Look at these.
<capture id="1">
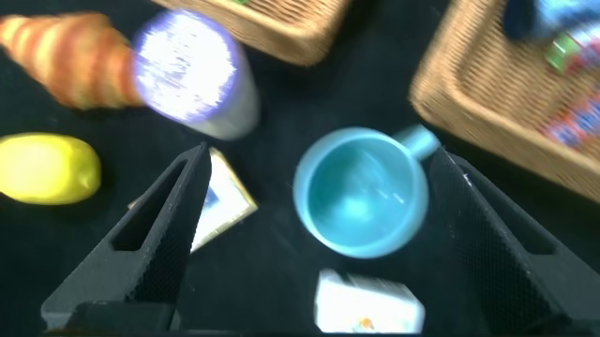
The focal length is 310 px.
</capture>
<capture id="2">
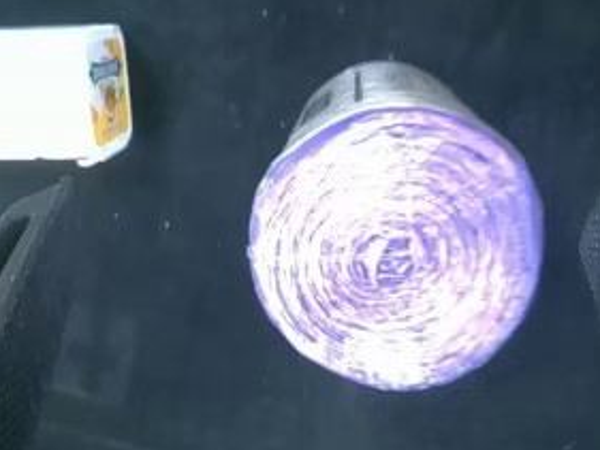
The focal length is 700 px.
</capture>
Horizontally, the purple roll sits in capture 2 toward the right.
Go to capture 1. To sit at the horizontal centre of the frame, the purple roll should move right.
